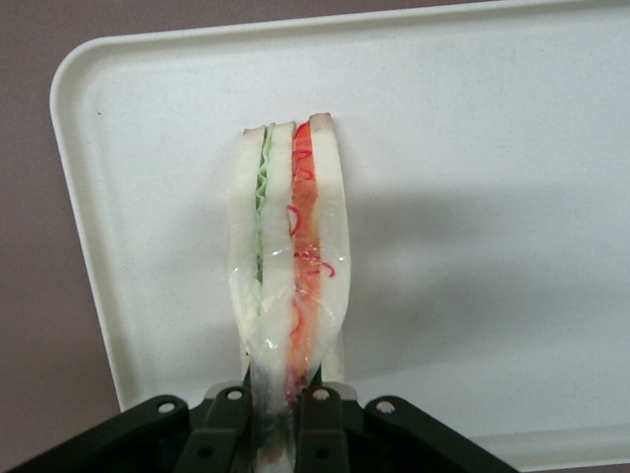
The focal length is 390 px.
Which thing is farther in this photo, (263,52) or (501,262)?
(501,262)

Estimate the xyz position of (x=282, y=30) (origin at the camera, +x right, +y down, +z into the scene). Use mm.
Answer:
(-16, -102, 191)

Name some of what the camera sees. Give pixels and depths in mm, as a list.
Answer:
- sandwich (288,267): 144 mm
- tray (474,177): 208 mm

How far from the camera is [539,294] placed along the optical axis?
0.731ft

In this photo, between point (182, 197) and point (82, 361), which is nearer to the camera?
point (182, 197)

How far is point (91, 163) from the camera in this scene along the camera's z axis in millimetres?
203

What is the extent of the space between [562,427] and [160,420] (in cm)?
25.4

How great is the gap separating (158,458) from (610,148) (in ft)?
0.82

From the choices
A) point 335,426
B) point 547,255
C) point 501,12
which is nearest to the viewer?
point 335,426

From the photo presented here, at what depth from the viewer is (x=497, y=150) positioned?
0.20 metres

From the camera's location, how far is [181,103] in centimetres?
19.8

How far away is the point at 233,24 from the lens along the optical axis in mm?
193

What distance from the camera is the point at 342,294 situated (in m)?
0.14

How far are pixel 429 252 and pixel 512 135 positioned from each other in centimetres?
7.6

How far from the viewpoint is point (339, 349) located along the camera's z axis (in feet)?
0.72

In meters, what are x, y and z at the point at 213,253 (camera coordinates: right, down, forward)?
(-0.056, 0.010, 0.215)

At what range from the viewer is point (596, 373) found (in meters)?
0.23

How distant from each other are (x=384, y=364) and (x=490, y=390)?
70 mm
